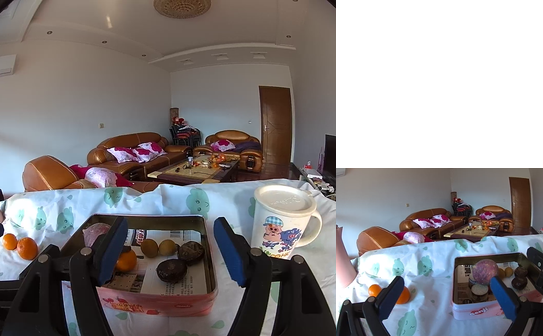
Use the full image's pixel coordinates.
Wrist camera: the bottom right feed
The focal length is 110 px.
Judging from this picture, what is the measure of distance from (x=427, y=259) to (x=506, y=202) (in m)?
4.340

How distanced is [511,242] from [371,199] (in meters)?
2.598

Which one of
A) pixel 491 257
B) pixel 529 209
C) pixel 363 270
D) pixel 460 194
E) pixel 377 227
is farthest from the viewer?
pixel 460 194

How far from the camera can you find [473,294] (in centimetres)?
17.0

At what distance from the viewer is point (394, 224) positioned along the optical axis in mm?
2425

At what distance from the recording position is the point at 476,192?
361.6 centimetres

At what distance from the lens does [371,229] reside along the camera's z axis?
113.0cm

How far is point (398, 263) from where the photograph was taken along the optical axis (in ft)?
1.015

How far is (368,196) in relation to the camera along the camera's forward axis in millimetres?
1679

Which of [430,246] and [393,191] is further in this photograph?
[393,191]

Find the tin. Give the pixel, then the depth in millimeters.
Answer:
(477, 313), 138 millimeters

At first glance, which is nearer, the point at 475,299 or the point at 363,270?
the point at 475,299

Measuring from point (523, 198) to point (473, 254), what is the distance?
444.3 cm

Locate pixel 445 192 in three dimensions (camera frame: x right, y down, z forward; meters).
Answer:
(0.204, -2.453, 3.816)

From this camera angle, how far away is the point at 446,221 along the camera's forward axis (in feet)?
9.740

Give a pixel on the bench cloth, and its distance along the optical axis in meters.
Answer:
(422, 267), 0.298 meters

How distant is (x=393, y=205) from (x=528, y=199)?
472.6 centimetres

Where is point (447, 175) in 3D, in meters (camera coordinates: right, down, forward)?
(0.292, -3.396, 3.692)

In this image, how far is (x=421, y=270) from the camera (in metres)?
0.292
